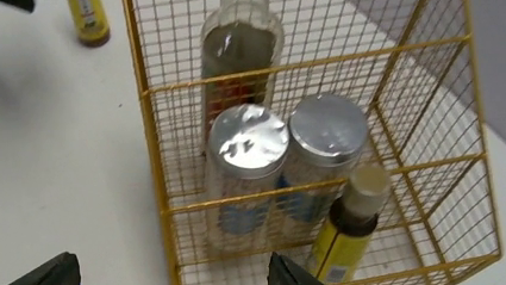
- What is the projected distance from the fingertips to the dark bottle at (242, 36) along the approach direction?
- 23.0 centimetres
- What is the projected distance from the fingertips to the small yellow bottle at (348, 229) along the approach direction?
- 12.8 centimetres
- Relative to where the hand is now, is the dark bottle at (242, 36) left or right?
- Right
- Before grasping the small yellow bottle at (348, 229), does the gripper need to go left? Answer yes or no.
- No
